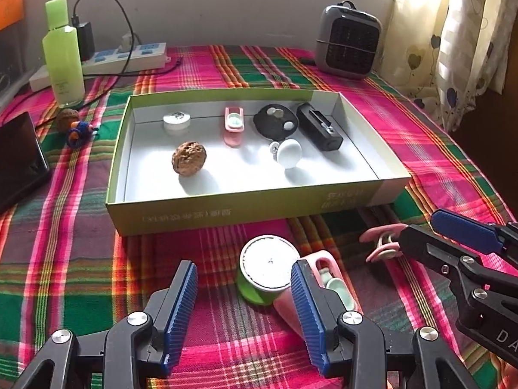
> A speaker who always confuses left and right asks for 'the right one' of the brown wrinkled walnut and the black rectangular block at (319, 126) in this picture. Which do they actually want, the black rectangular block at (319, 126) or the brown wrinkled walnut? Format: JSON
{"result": "the brown wrinkled walnut"}
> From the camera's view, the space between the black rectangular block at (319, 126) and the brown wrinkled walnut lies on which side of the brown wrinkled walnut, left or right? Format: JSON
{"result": "right"}
